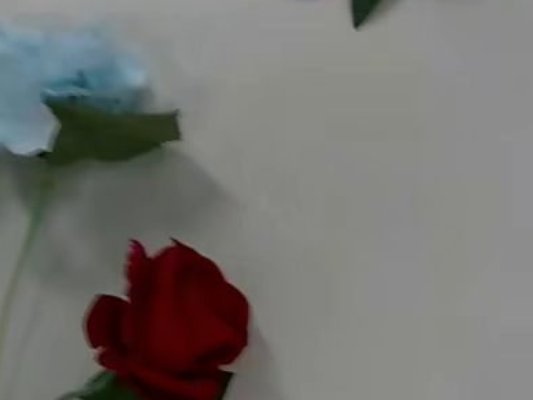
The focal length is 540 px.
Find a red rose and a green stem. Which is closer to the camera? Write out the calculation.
Red rose: pixel (178, 321), depth ≈ 27.0 cm
Green stem: pixel (39, 208), depth ≈ 41.9 cm
Compare the depths: 27.0 < 41.9
Answer: red rose
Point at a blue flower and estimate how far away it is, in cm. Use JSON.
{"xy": [14, 81], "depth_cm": 30.4}
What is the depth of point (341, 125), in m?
0.326
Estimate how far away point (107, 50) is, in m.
0.337
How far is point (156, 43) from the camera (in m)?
0.421
